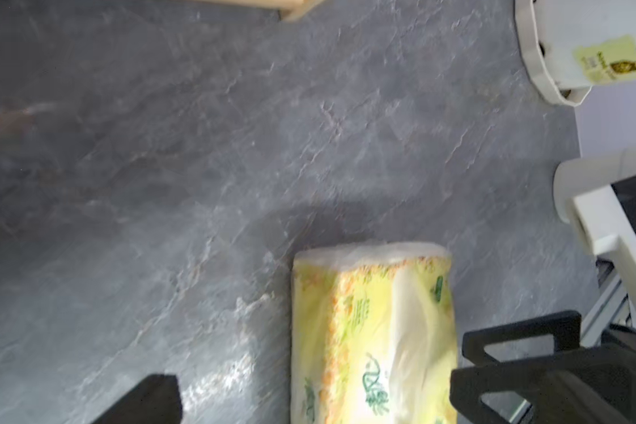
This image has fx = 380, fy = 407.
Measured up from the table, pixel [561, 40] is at 1.3 inches.
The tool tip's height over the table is 4.3 inches.
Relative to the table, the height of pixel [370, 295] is 1.8 inches.
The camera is 7.3 inches above the table.
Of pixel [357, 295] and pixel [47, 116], pixel [47, 116] is lower.
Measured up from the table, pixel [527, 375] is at 3.8 inches.
